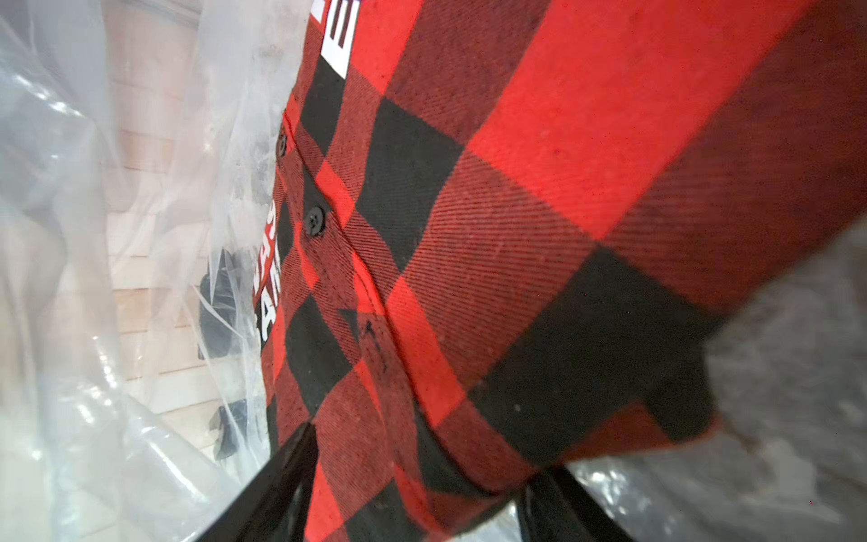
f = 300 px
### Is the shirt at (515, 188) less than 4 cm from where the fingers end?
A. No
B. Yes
A

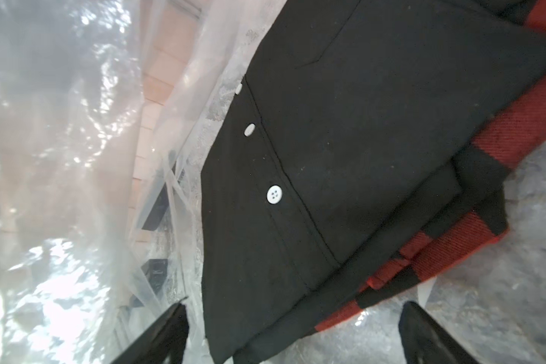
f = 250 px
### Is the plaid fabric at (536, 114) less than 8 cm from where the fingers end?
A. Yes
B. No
B

